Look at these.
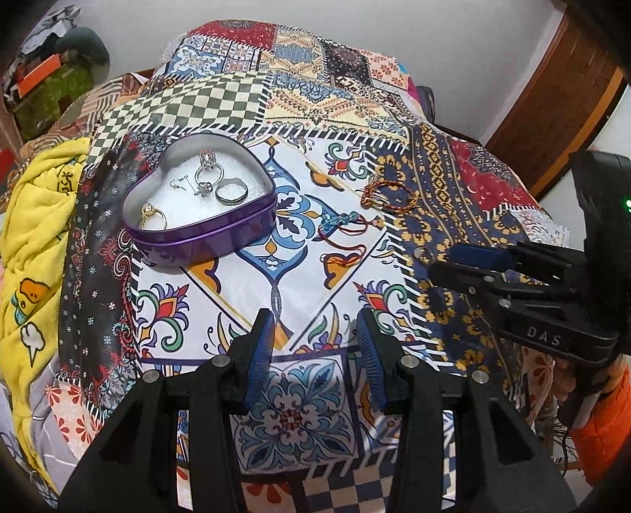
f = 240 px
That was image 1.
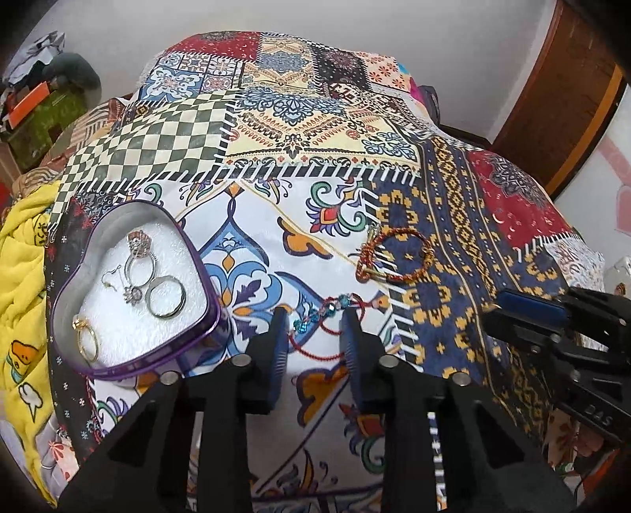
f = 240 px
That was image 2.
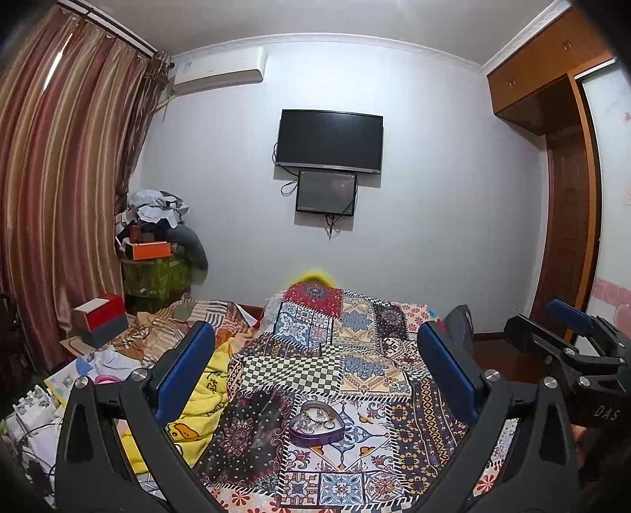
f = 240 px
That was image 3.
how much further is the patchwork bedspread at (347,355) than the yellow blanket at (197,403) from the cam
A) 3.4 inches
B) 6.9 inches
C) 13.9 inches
B
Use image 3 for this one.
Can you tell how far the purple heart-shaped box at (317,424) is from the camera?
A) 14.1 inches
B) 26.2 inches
A
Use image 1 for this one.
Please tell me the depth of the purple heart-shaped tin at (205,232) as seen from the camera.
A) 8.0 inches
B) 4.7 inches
B
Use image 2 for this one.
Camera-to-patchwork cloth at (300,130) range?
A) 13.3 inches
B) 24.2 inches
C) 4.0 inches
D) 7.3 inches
D
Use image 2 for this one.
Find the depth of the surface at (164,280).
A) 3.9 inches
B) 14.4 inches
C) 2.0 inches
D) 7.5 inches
A
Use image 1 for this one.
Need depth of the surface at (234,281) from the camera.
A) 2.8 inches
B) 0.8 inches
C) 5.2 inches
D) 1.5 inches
C
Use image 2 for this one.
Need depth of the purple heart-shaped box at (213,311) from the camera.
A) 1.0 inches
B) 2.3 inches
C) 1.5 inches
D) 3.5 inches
D
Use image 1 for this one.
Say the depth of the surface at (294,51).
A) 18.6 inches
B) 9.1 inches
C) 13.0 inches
A
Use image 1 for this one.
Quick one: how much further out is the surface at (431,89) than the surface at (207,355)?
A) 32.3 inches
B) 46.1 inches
B
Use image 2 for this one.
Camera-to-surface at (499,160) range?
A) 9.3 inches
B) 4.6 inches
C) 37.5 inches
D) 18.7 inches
A
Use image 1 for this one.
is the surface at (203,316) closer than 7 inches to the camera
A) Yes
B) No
A
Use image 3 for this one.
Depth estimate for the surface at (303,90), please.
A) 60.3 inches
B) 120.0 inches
A
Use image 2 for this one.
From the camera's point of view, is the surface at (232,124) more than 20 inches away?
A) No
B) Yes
A
